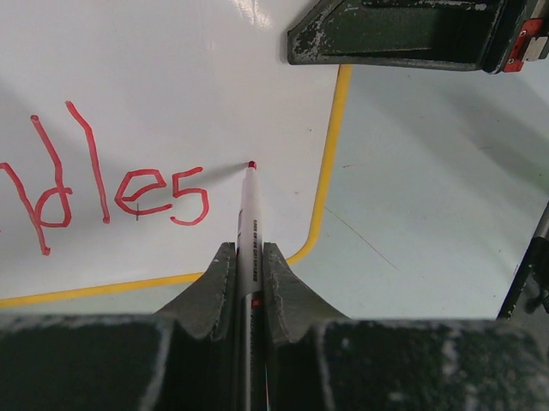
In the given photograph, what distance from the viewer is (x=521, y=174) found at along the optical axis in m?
0.349

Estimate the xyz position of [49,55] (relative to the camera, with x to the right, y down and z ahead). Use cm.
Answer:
(-8.6, -5.7, 13.5)

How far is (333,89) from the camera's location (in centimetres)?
17.7

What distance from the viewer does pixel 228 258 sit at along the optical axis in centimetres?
12.2

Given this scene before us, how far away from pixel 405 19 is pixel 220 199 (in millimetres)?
118

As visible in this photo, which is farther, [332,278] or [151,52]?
[332,278]

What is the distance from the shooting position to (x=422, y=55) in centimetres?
16.3

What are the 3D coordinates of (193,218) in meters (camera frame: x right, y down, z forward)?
(-0.044, 0.007, 0.197)

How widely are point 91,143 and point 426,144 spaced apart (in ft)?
0.898

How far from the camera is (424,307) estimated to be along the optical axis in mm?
292

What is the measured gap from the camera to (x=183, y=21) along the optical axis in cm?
14.3

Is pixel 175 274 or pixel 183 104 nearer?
pixel 183 104

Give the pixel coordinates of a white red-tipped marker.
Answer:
[250, 214]

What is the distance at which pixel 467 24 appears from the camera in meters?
0.151

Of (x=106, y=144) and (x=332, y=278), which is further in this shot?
(x=332, y=278)

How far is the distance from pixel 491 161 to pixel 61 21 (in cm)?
34.9

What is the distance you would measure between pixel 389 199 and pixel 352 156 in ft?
0.151

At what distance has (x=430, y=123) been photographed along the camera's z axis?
0.334 metres
